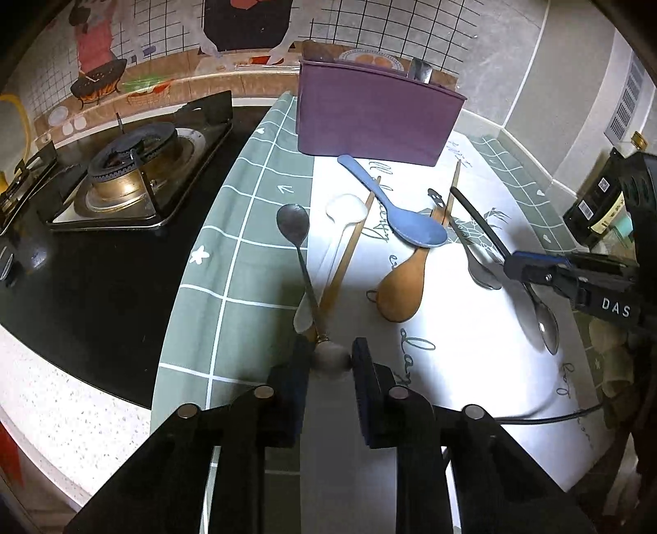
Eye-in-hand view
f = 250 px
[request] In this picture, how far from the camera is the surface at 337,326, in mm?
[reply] 151
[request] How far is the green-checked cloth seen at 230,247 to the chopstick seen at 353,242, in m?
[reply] 0.091
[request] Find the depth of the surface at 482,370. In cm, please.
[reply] 14.4
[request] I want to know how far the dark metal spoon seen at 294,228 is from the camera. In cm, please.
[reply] 18.9
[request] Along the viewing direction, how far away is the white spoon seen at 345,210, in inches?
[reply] 8.2
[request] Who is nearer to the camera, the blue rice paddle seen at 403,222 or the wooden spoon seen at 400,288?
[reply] wooden spoon
